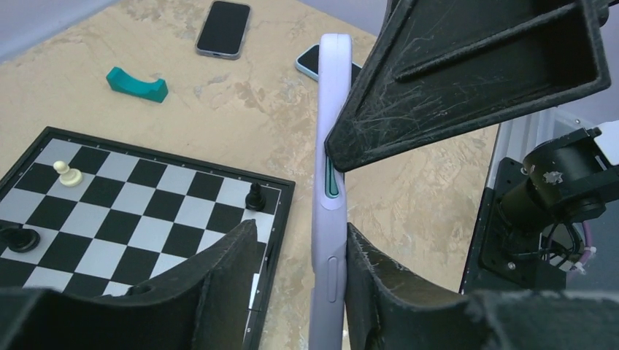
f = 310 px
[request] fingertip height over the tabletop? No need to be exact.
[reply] 23 centimeters
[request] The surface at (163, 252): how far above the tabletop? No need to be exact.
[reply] 2 centimeters
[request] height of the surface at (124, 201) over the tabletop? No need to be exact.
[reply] 2 centimeters
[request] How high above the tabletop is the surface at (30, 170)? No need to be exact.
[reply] 2 centimeters
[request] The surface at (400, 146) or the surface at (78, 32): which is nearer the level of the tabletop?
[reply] the surface at (78, 32)
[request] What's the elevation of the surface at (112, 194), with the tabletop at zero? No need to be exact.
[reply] 2 centimeters
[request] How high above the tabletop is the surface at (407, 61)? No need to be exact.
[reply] 30 centimeters
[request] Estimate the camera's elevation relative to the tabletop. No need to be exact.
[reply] 36 centimeters
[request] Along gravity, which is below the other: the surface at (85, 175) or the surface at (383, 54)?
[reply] the surface at (85, 175)
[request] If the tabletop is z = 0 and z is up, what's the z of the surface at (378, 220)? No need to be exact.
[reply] 0 centimeters
